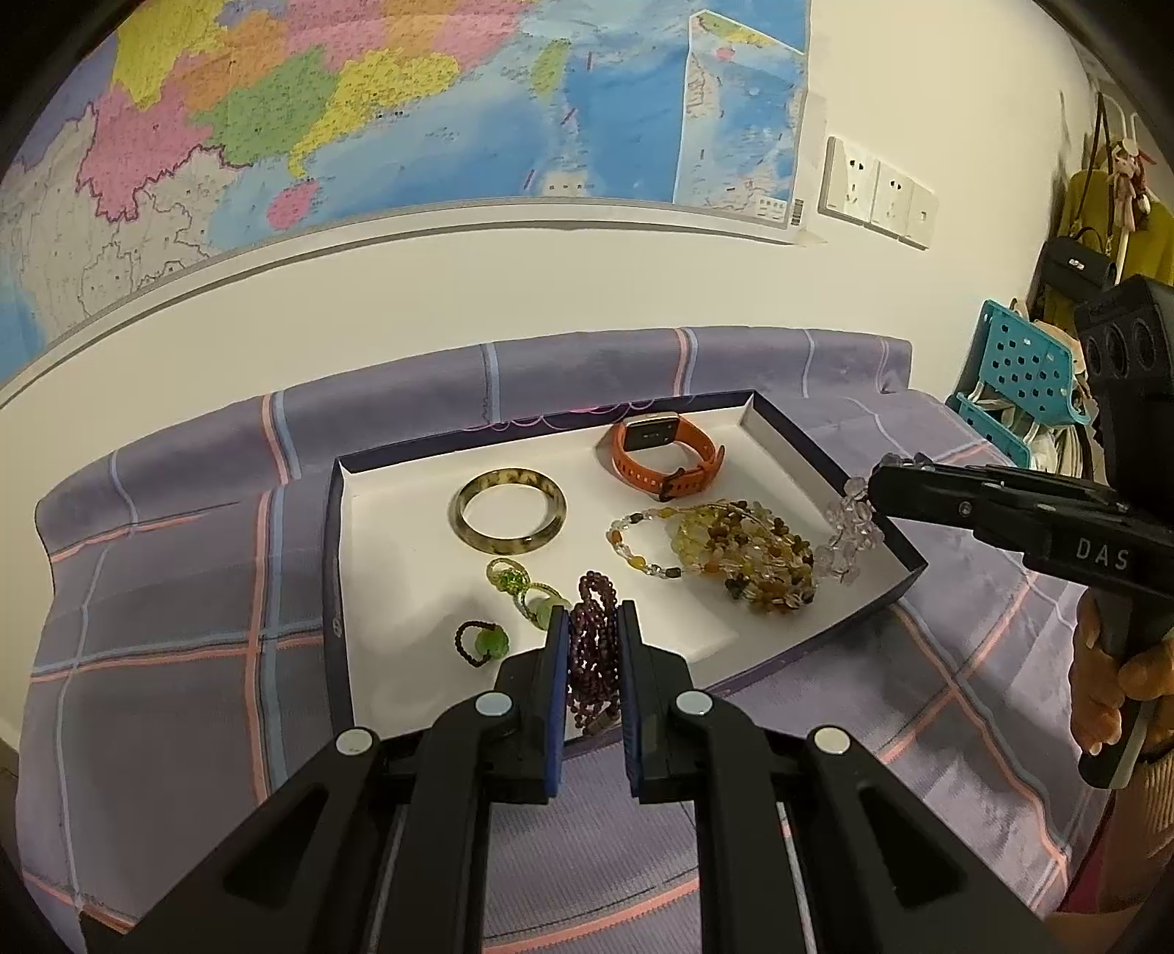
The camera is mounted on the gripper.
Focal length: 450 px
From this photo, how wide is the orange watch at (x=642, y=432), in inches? 2.8 inches
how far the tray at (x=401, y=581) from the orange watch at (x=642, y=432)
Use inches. 6.9 inches
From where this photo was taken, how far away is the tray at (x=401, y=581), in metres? 0.212 metres
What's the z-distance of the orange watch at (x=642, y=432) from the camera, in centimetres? 29.3 centimetres
